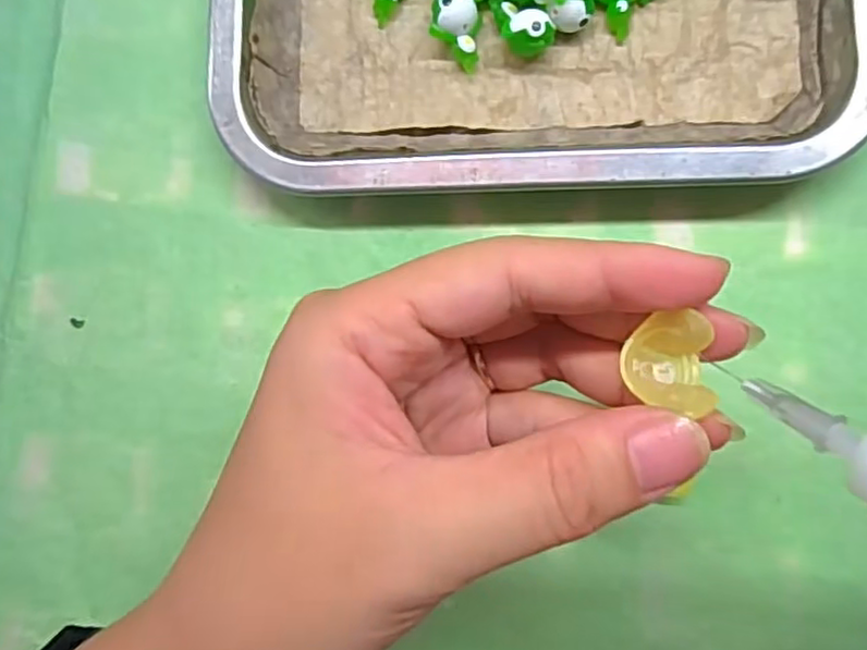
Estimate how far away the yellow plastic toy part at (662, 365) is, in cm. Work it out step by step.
Endpoints: (688, 308), (689, 419)
True size ~ 2.3 cm
Size in pixels = sqrt((689 - 688)**2 + (419 - 308)**2) = 111 px
Focal length ~ 710 px
Depth = focal length * true size / size in pixels = 710 * 2.3 / 111 = 14.7 cm
